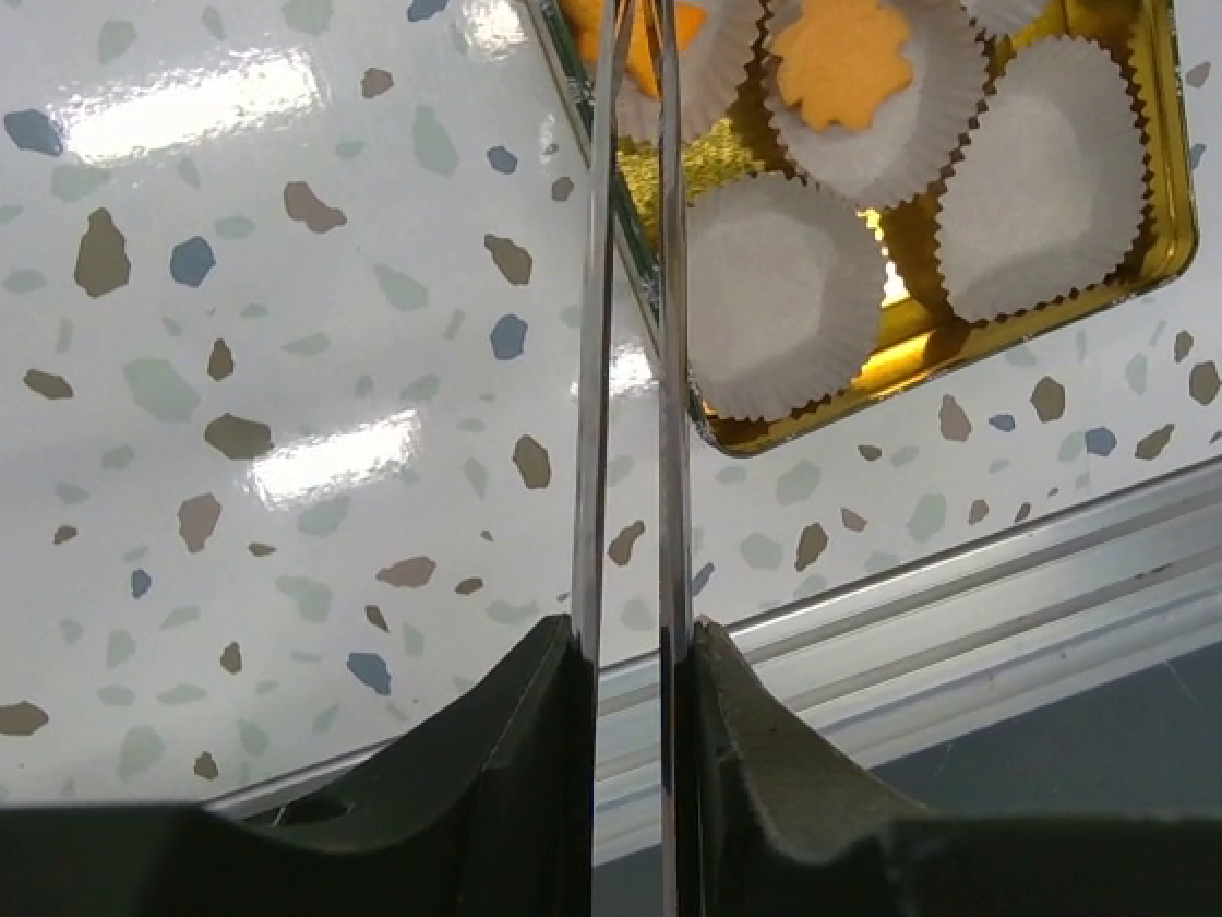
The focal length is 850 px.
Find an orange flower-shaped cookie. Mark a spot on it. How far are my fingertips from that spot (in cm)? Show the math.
Where the fingertips would meet: at (632, 634), depth: about 14.8 cm
Orange flower-shaped cookie: at (843, 62), depth: about 25.9 cm
Ahead = object depth - fingertip depth = 25.9 - 14.8 = 11.1 cm
Right of the fingertips: about 5.8 cm
Down from the fingertips: about -15.7 cm
Distance = sqrt(ahead^2 + right^2 + down^2) = sqrt(11.1^2 + 5.8^2 + (-15.7)^2) = 20.1 cm
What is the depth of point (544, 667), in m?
0.115
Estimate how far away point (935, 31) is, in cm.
25.6
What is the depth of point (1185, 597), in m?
0.378
